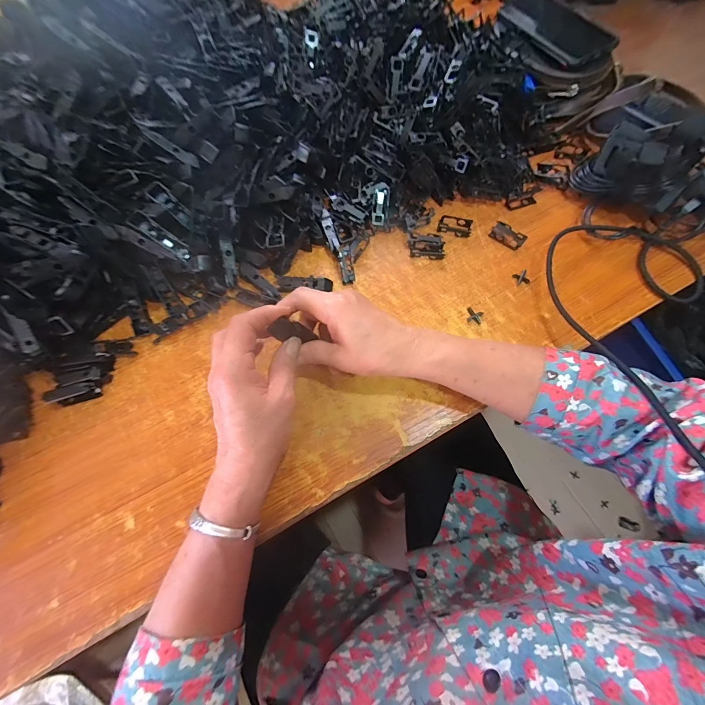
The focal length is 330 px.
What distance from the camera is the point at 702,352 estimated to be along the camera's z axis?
2.360ft

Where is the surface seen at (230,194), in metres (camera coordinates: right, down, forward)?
(-0.138, -0.179, 0.376)

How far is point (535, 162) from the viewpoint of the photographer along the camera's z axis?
0.431 meters

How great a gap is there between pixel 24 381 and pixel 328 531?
66.2cm

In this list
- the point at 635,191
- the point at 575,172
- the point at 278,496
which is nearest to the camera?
the point at 278,496

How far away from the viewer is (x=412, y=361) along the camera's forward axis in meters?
0.281

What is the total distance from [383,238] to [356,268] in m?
0.055

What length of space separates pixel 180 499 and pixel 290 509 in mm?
105

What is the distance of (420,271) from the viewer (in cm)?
38.8

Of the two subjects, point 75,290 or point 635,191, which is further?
point 635,191

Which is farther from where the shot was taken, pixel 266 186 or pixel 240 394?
pixel 266 186

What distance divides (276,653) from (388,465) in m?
0.265

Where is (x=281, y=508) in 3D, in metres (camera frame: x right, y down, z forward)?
(-0.064, 0.141, 0.300)

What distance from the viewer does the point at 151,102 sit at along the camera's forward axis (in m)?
0.387

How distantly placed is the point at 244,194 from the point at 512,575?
0.484m

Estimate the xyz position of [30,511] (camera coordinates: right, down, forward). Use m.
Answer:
(-0.299, 0.147, 0.307)

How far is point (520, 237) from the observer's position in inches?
15.42

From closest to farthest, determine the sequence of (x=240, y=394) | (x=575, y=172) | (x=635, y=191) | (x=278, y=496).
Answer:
1. (x=240, y=394)
2. (x=278, y=496)
3. (x=635, y=191)
4. (x=575, y=172)

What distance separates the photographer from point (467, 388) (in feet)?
0.957

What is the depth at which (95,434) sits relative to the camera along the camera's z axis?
0.331 m

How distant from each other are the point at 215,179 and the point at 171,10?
29.6cm

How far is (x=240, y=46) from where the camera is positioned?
44.3 centimetres

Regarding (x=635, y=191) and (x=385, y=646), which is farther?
(x=635, y=191)
